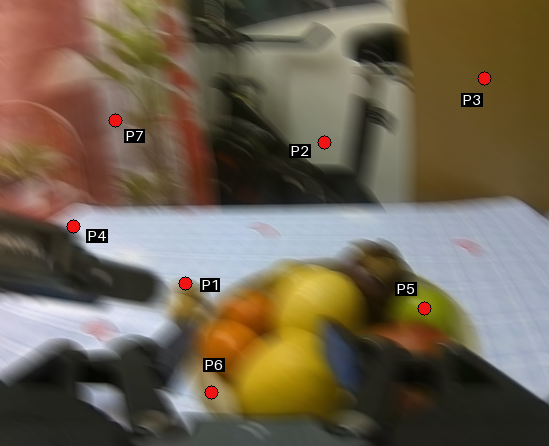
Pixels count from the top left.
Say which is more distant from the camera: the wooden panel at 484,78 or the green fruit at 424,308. wooden panel
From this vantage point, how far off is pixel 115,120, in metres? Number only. 0.994
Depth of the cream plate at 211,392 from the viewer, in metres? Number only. 0.191
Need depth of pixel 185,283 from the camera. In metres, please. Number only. 0.296
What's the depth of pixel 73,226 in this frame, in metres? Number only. 0.575
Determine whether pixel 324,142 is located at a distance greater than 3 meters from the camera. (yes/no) no
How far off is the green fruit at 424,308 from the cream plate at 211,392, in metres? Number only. 0.143
